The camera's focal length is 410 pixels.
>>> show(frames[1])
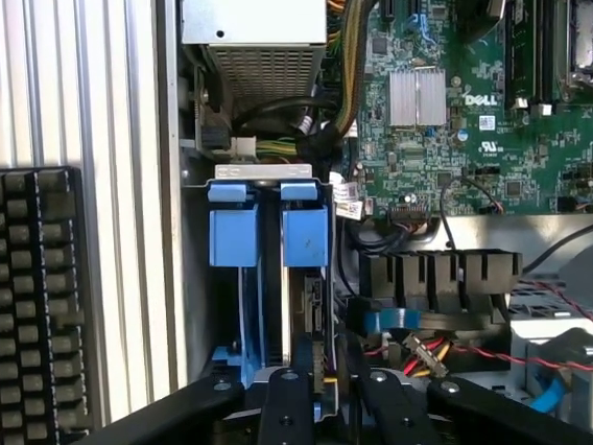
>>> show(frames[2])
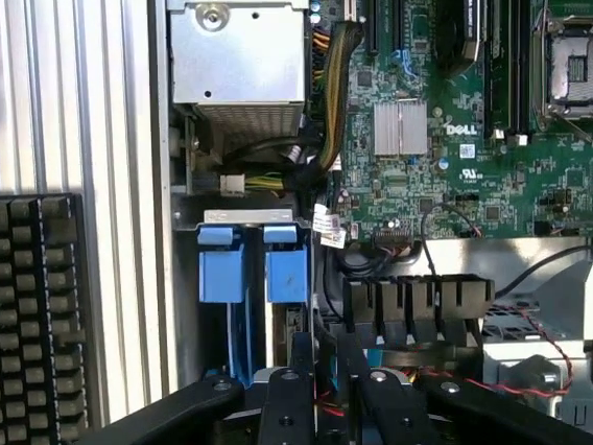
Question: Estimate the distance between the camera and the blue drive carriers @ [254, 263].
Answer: 23.4 centimetres.

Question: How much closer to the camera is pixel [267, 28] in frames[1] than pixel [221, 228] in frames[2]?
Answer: 3.4 centimetres.

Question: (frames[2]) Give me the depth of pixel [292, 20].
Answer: 19.3 centimetres.

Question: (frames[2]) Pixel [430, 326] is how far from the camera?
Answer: 27.9 centimetres.

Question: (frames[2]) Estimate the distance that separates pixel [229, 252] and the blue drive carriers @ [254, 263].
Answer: 2.8 centimetres.

